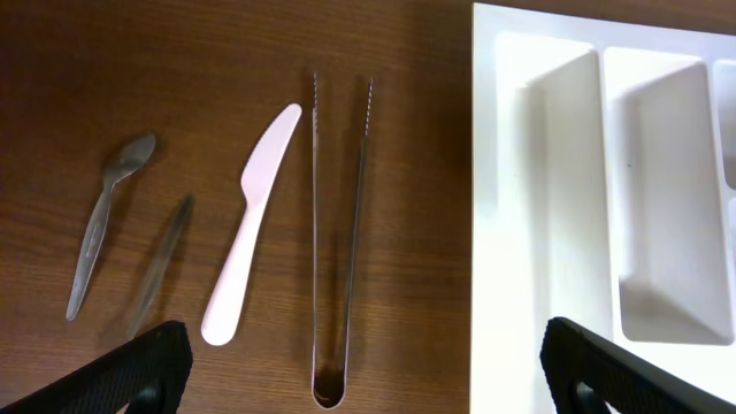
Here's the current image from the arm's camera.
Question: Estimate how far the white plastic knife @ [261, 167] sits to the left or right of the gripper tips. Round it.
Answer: left by 7 cm

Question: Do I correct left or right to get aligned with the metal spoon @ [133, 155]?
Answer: left

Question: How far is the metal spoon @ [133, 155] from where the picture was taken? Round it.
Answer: approx. 26 cm

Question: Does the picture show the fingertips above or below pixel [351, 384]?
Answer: above

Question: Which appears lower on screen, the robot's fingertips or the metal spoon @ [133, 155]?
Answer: the robot's fingertips

